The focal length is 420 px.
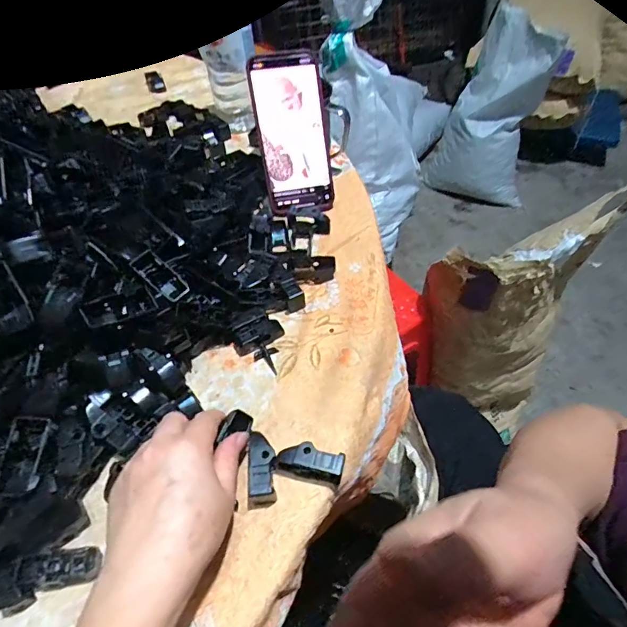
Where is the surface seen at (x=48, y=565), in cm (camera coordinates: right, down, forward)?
(-17.1, 16.3, 27.4)

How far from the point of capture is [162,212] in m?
0.407

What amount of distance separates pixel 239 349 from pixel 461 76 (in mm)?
1548

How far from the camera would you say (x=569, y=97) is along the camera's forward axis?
3.508 ft

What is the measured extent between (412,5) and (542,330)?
1.440 meters

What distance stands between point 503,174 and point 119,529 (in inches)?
51.14

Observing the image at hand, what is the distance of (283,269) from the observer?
422 mm

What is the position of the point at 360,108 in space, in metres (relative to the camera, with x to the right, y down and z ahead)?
(0.097, -0.410, 0.878)

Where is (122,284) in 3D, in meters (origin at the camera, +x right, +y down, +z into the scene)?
(-0.149, -0.021, 0.344)

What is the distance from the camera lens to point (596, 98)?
0.994 m

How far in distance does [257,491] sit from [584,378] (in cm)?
107.7

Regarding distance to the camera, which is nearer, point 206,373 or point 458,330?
point 206,373

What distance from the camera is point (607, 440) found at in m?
0.288

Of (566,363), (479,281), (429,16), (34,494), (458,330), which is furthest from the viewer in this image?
(429,16)

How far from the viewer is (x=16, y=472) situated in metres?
0.284

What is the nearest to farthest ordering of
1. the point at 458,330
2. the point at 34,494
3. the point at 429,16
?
the point at 34,494 → the point at 458,330 → the point at 429,16

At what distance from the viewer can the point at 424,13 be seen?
160.4 cm

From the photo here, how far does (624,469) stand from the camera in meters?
0.273

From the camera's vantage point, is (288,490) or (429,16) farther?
(429,16)

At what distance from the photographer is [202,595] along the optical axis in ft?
0.888

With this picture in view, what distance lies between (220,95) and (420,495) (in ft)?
1.837

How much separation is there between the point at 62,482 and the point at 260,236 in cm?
27.3
